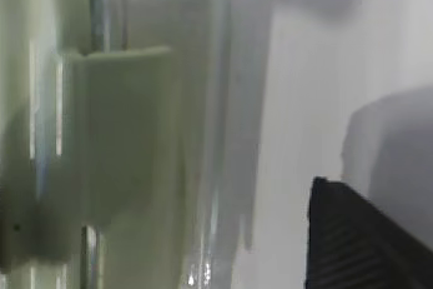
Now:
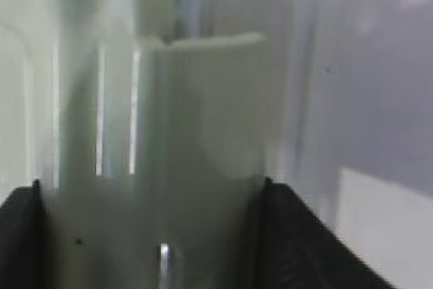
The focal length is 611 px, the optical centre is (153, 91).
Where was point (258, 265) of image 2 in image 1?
on the gripper
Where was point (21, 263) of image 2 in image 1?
on the gripper
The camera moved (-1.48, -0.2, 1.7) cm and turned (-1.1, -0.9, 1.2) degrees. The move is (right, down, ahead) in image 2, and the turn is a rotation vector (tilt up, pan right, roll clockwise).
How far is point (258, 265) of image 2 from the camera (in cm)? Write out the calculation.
In image 1: it moves with the camera, so can't triangulate
Estimated depth ≈ 10.6 cm
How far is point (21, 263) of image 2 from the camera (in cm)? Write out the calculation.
In image 1: it moves with the camera, so can't triangulate
Estimated depth ≈ 9.1 cm
